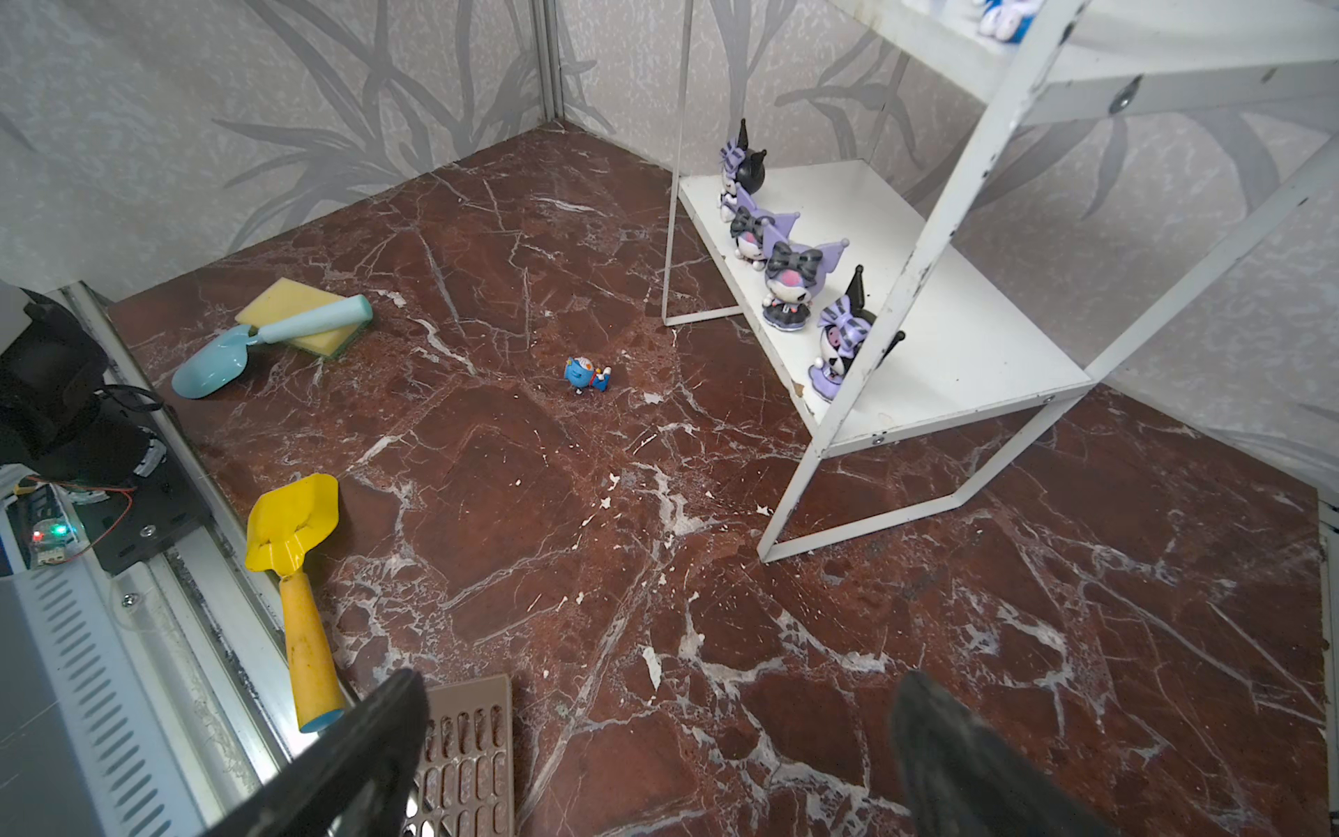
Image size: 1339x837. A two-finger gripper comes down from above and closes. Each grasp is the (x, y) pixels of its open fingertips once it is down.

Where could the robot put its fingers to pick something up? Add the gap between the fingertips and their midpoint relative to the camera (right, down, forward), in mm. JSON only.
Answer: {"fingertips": [[559, 365], [599, 400]], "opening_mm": 64, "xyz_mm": [-78, -38, 498]}

